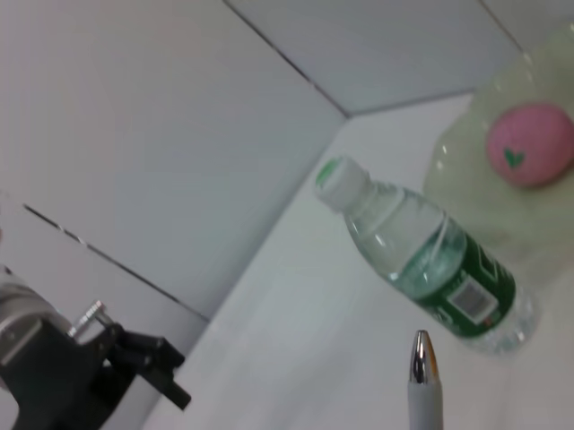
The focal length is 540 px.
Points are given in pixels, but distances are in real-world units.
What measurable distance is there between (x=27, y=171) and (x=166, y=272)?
0.24 meters

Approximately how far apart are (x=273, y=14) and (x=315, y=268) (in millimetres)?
354

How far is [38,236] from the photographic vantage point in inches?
30.00

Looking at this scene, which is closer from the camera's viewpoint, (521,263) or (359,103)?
(521,263)

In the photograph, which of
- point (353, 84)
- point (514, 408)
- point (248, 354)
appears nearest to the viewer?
point (514, 408)

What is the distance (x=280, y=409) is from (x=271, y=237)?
0.35 m

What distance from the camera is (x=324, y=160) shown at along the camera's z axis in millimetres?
883

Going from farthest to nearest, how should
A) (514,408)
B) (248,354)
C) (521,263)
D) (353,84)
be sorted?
(353,84) → (248,354) → (521,263) → (514,408)

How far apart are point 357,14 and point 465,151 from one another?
241 millimetres

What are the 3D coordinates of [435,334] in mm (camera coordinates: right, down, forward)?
(117, 97, 449)

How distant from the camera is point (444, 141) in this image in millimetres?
504

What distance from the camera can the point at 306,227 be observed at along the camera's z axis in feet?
2.58

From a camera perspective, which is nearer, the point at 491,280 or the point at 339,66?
the point at 491,280

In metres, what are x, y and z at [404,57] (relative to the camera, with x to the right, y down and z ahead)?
(0.134, -0.192, 0.659)

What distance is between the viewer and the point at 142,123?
788 millimetres

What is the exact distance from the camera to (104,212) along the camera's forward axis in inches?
30.95

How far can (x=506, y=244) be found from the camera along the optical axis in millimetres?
448

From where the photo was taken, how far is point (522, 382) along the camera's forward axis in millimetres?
360

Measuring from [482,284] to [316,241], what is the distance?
1.280 feet

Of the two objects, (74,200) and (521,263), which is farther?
(74,200)

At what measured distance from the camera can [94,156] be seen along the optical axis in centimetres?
77.0

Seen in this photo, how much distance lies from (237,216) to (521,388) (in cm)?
57.2

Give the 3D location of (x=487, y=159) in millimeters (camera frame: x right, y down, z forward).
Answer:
(172, -50, 485)
